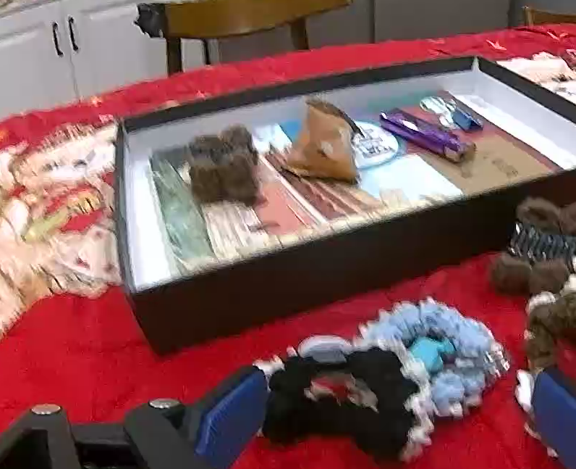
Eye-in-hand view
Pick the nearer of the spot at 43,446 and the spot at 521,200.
The spot at 43,446
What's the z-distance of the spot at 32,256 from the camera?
13.1 inches
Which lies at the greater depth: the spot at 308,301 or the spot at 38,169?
The spot at 38,169
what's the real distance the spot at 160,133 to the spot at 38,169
5.1 inches
